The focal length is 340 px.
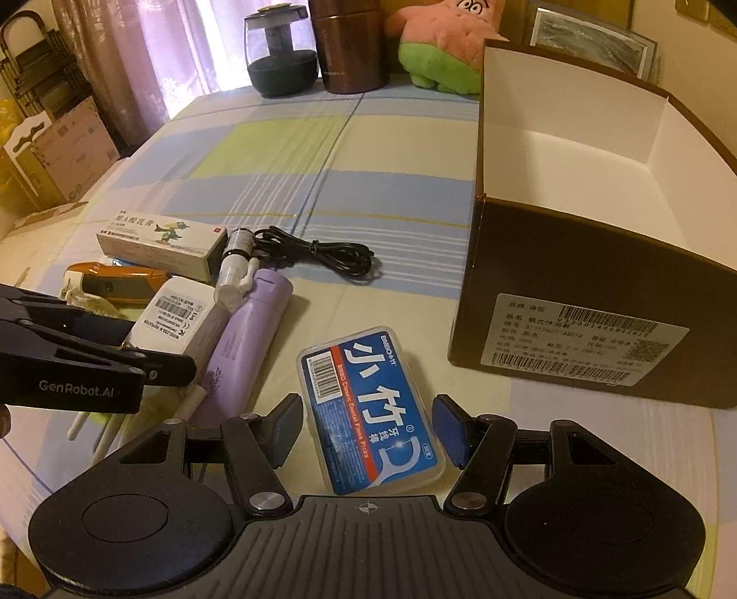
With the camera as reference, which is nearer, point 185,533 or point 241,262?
point 185,533

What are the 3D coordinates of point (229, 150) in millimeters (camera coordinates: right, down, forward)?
(-181, -223, 389)

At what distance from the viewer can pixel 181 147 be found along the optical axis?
0.421 meters

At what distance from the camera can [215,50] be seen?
109.7 centimetres

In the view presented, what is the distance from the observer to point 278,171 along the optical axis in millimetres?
343

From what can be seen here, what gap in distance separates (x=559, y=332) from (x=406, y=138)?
0.308 m

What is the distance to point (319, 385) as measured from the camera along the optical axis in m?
0.168

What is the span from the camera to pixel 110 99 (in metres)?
1.272

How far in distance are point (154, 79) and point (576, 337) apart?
202.8 centimetres

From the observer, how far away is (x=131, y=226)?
0.242 metres

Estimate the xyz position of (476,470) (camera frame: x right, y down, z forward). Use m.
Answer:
(0.024, 0.033, 0.068)

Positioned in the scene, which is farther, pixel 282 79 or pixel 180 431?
pixel 282 79

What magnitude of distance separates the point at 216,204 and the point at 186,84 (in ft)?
5.227

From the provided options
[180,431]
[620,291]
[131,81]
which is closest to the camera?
[180,431]

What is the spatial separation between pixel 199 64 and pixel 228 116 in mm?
1248

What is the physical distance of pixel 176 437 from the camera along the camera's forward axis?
76 mm

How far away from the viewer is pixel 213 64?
115.7cm

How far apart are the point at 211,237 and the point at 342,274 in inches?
4.30

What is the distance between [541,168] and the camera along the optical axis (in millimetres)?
305

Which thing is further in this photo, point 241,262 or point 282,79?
point 282,79

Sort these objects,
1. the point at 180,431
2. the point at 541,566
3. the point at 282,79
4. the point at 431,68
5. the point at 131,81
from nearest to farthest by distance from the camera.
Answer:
the point at 541,566 → the point at 180,431 → the point at 431,68 → the point at 282,79 → the point at 131,81

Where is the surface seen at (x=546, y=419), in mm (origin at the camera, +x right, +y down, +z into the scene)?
(103, 57, 173)

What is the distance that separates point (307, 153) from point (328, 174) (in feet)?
0.199
